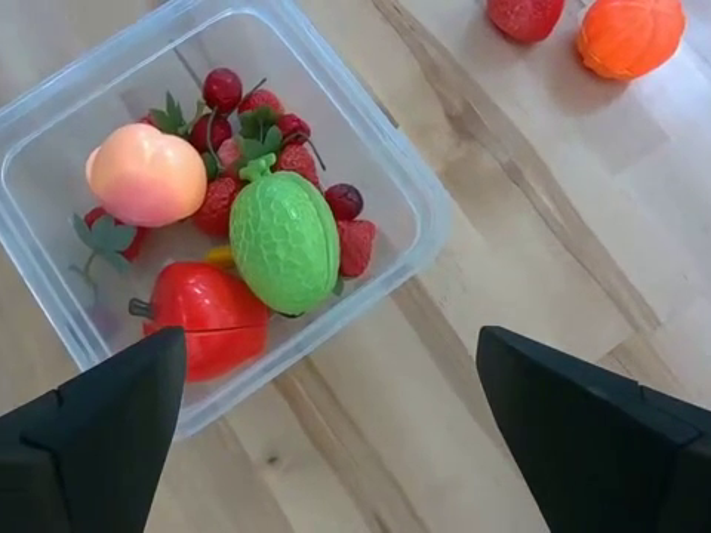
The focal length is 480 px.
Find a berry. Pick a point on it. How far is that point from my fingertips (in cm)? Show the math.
Where the fingertips would meet: pixel (346, 347), depth ≈ 10.9 cm
Berry: pixel (211, 216), depth ≈ 24.9 cm
Ahead = object depth - fingertip depth = 24.9 - 10.9 = 14.0 cm
Right of the fingertips ≈ -5.6 cm
Down from the fingertips ≈ -4.3 cm
Distance = √(ahead² + right² + down²) = √(14.0² + (-5.6)² + (-4.3)²) = 15.7 cm
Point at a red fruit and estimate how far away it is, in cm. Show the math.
Position in the image: (356, 230)
Opposite edges: (356, 221), (356, 276)
Span in pixels = 276 - 221 = 55 px
Actual span ≈ 2.9 cm
Depth = focal length × actual span / span in pixels = 480 × 2.9 / 55 = 25.3 cm
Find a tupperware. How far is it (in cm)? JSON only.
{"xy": [251, 36], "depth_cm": 29.8}
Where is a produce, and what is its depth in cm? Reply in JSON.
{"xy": [205, 302], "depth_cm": 22.1}
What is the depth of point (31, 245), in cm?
21.5
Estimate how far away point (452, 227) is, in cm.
27.9
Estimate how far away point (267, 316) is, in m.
0.24
